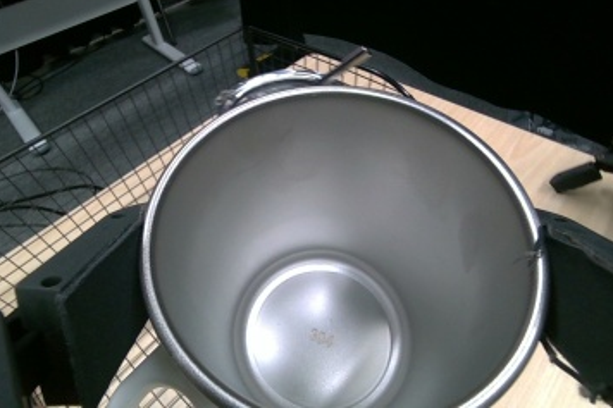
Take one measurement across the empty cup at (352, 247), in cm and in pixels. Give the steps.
True size ≈ 8.5 cm
Opposite edges: (142, 247), (543, 247)
Size in the image = 543 - 142 = 401 px
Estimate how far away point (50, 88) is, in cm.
178.0
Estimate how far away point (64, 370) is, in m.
0.061
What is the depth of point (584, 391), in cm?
27.4
